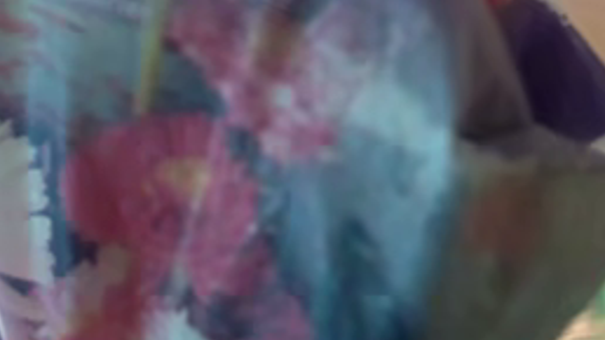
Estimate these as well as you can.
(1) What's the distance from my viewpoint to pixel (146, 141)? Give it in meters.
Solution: The depth is 0.07 m.
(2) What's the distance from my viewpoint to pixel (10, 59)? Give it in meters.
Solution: The depth is 0.06 m.
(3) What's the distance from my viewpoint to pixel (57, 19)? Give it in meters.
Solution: The depth is 0.06 m.
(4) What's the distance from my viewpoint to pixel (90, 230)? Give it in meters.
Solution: The depth is 0.07 m.
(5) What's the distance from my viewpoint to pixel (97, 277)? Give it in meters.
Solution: The depth is 0.07 m.
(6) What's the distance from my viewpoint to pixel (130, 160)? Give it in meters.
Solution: The depth is 0.07 m.
